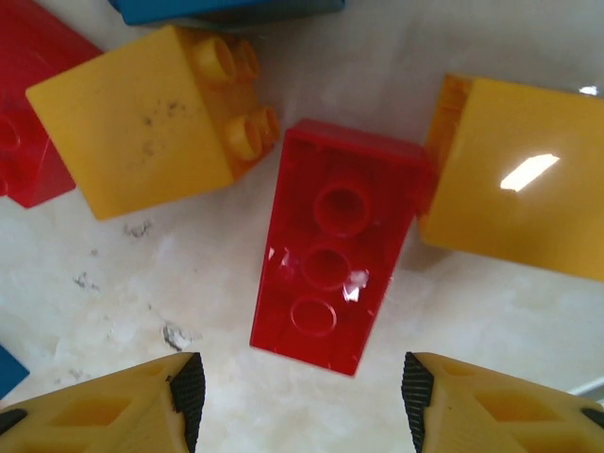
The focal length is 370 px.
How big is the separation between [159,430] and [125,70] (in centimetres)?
6.8

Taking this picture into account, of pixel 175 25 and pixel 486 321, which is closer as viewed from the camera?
pixel 175 25

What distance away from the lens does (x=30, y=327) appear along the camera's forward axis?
0.529 feet

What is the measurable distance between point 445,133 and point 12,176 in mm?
115

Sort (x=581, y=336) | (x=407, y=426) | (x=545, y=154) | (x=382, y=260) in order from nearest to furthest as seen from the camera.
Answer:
(x=545, y=154) < (x=382, y=260) < (x=581, y=336) < (x=407, y=426)

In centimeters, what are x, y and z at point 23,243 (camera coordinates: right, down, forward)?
(-10.7, 0.5, 14.0)

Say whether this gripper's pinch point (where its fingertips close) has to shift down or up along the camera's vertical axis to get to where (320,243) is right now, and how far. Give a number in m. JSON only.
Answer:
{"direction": "up", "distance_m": 0.032}

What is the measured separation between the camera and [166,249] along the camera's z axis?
12.8cm

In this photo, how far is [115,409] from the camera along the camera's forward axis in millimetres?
70

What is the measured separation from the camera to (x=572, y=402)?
0.065m

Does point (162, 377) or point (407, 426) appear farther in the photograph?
point (407, 426)

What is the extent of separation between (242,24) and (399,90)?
0.041 m

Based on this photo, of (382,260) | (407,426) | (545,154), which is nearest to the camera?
(545,154)

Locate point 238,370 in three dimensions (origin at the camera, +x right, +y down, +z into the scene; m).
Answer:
(-0.025, 0.055, 0.146)

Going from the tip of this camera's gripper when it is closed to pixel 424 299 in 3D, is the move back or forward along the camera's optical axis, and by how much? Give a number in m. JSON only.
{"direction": "forward", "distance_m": 0.022}

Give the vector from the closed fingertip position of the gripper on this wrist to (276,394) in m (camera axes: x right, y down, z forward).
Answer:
(-0.011, 0.030, 0.054)

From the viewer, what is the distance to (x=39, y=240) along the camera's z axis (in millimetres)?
138

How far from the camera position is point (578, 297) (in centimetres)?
10.5

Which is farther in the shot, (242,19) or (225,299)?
(225,299)

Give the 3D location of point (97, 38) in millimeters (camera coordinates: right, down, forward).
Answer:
(-56, -53, 101)

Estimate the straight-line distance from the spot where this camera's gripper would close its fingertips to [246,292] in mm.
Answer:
43

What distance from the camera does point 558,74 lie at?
84 millimetres

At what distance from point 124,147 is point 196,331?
3.32 inches

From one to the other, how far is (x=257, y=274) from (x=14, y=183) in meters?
0.076

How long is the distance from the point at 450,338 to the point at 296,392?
0.063m

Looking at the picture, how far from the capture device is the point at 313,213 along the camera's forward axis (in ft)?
0.281

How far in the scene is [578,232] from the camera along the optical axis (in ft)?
0.222
